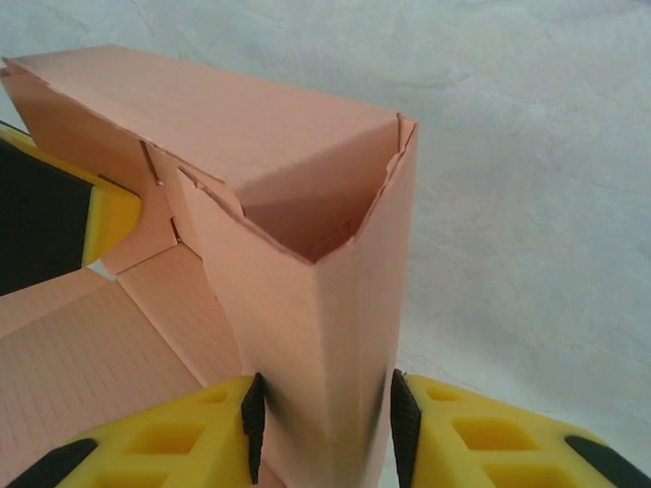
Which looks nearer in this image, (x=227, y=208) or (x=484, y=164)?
(x=227, y=208)

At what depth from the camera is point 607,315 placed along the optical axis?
0.22m

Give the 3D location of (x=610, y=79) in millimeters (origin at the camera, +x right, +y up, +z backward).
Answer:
(197, 112, -269)

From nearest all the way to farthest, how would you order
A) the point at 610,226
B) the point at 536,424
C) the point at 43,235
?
the point at 536,424, the point at 43,235, the point at 610,226

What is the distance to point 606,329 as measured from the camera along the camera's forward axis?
0.704 feet

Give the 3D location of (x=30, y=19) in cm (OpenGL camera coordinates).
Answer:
(-27.2, 21.1, -37.1)

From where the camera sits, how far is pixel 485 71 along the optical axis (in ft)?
0.93

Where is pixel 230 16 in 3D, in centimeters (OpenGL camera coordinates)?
(-7.7, 19.5, -33.8)

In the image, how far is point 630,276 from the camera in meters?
0.22

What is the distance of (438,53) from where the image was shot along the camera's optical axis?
0.29 metres

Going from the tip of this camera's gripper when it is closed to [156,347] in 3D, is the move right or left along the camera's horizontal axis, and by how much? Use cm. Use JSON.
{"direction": "left", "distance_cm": 7.1}

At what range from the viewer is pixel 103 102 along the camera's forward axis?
0.10 meters

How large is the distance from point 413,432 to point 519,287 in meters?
0.18

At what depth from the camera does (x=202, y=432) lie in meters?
0.07

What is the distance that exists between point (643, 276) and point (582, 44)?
0.17 metres

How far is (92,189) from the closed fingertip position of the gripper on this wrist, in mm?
124

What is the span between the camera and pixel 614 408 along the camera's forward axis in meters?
0.20

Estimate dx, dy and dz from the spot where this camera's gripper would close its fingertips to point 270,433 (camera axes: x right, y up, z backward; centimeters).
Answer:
(-1.6, -1.9, -2.1)

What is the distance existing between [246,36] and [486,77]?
19.2 centimetres

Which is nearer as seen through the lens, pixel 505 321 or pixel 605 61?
pixel 505 321

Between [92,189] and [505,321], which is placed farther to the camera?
[505,321]

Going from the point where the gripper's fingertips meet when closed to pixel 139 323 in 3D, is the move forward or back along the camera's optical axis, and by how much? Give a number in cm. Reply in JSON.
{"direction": "forward", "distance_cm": 8.5}

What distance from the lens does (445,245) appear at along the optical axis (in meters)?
0.24

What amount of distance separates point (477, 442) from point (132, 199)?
0.17 m

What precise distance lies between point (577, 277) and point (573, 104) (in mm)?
122

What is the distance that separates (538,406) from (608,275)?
0.280 ft

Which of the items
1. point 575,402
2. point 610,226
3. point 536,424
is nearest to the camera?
point 536,424
